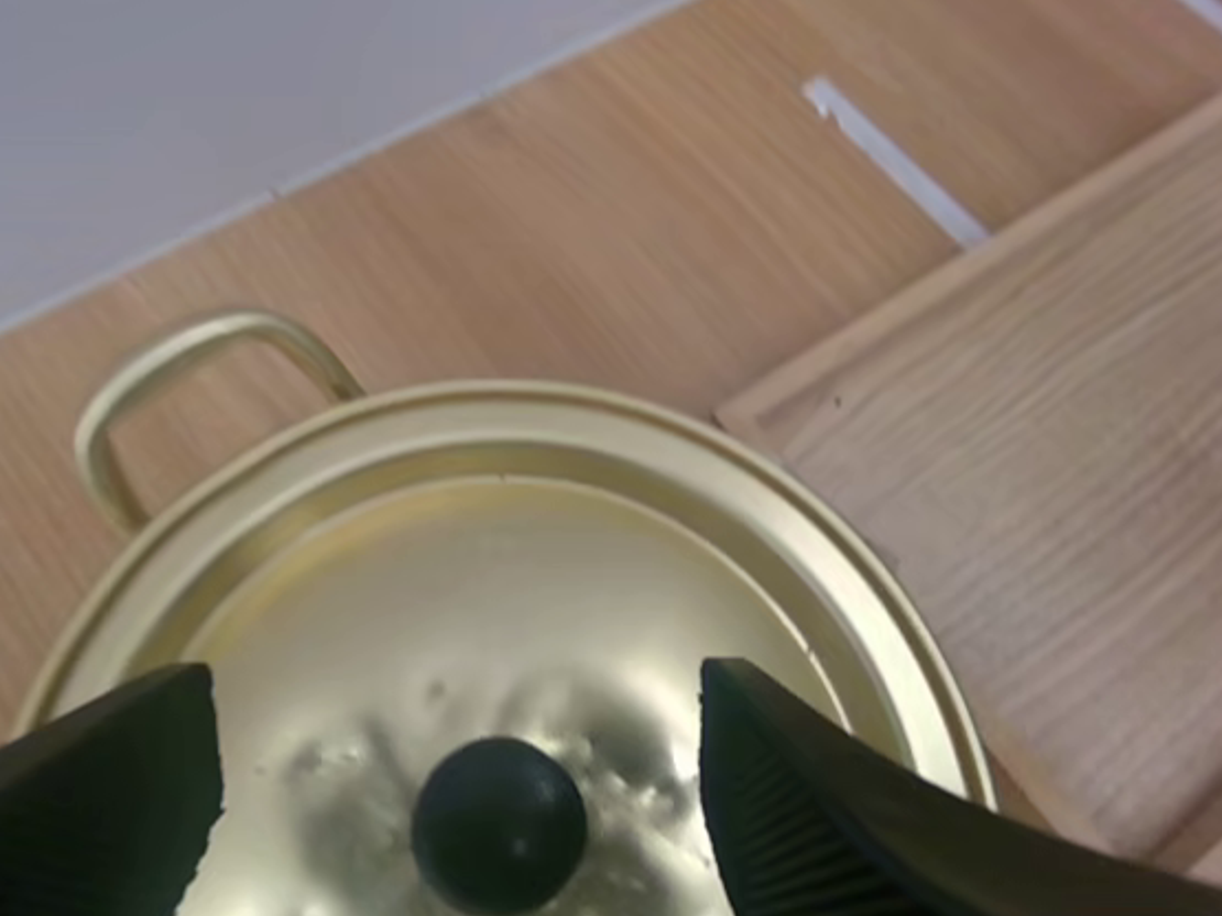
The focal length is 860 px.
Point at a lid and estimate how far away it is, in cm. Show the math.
Location: (492, 538)
Opposite edges: (47, 662), (943, 662)
Size in the image = 943 - 47 = 896 px
Real size ≈ 16.3 cm
Distance = focal length * real size / size in the image = 860 * 16.3 / 896 = 15.6 cm
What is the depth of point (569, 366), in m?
0.264
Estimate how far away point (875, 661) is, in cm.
16.0
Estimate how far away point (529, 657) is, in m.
0.158
